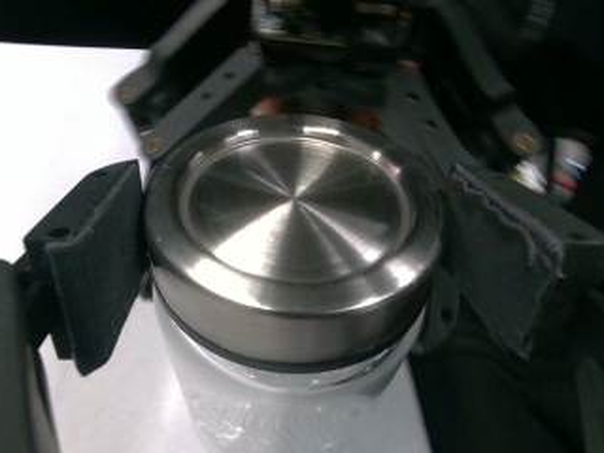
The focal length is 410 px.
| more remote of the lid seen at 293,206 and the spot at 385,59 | The spot at 385,59 |
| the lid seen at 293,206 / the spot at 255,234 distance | 0.01 m |
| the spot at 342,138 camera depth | 0.11 m |
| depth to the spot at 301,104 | 0.15 m |
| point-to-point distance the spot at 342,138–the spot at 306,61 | 0.05 m |
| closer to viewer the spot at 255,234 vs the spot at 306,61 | The spot at 255,234 |
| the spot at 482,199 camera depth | 0.09 m |
